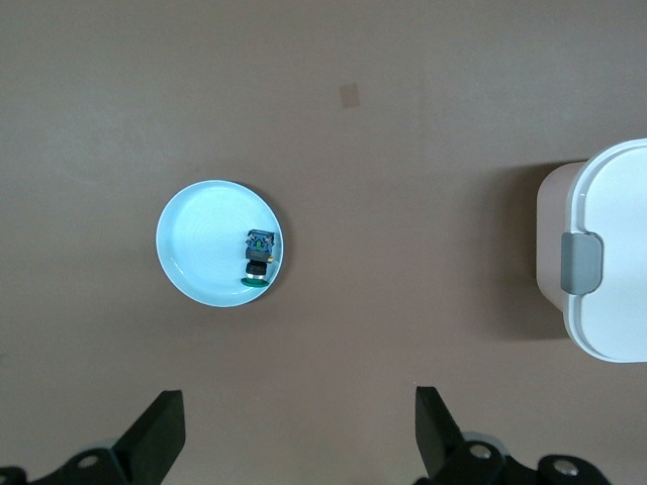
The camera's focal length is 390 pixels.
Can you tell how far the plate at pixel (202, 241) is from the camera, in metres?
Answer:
0.572 metres.
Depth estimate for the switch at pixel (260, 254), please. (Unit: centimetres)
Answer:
54.2 centimetres.
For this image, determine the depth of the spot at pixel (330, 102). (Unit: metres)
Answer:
0.527 metres.
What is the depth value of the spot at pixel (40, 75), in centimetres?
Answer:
54.4 centimetres.
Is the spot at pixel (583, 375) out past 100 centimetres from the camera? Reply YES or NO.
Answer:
NO.
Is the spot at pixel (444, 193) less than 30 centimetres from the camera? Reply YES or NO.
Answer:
NO.
